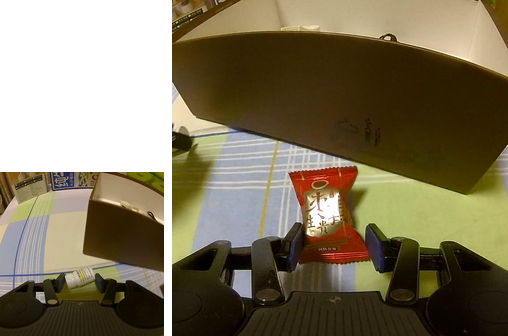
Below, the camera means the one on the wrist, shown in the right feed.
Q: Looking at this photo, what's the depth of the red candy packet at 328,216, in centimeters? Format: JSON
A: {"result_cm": 13.9}
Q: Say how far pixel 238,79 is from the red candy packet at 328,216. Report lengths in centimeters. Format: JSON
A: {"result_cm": 13.5}
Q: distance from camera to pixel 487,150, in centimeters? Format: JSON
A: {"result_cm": 13.2}
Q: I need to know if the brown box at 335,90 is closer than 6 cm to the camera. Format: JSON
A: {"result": false}
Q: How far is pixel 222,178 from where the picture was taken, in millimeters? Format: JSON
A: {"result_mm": 211}
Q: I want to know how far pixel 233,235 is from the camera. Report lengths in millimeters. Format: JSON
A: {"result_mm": 176}
